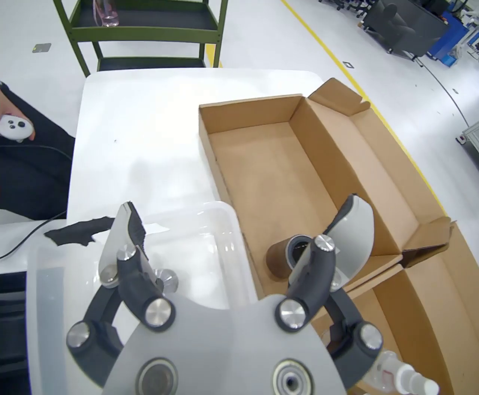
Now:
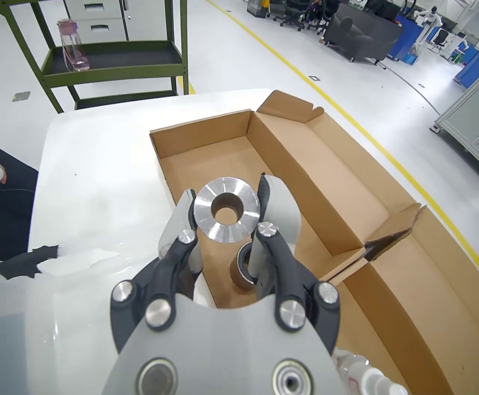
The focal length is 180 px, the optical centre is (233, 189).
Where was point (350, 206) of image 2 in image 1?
[390, 211]
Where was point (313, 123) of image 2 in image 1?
[357, 117]
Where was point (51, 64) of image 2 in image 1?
[78, 15]
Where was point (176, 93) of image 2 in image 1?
[203, 62]
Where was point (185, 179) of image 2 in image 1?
[226, 160]
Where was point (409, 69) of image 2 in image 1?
[445, 71]
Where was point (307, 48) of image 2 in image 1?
[344, 30]
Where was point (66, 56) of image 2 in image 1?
[96, 8]
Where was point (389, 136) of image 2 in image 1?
[414, 140]
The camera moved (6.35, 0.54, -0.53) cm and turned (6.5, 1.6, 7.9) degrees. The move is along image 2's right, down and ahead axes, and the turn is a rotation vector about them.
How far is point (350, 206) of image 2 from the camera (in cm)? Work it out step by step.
In image 1: (390, 211)
Lens distortion: too large to triangulate
Estimated depth ~ 28.9 cm
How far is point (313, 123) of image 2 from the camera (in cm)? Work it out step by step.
In image 1: (357, 117)
Lens distortion: too large to triangulate
Estimated depth ~ 48.2 cm
